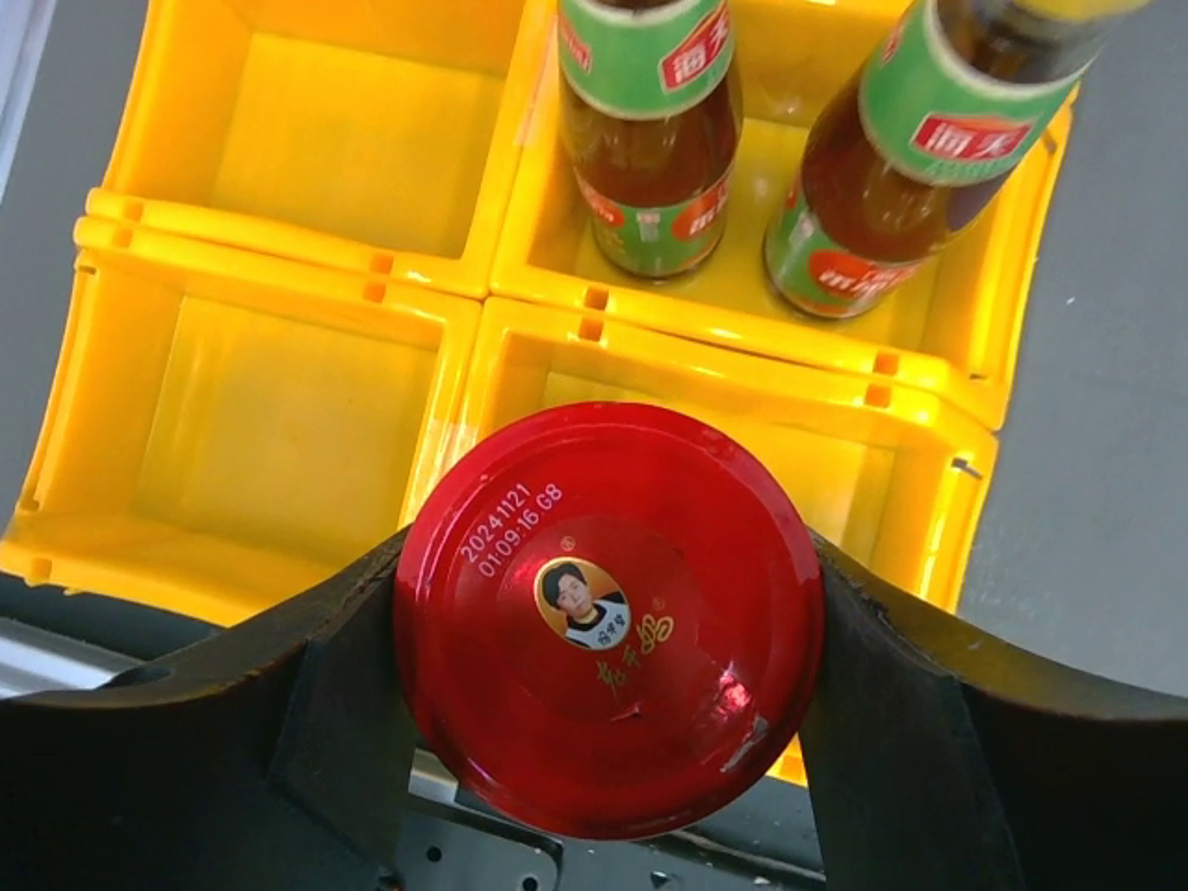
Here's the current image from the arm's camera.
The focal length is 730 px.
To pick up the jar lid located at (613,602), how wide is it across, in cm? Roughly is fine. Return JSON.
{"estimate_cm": 6}

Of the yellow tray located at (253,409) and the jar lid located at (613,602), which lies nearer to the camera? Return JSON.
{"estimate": "jar lid"}

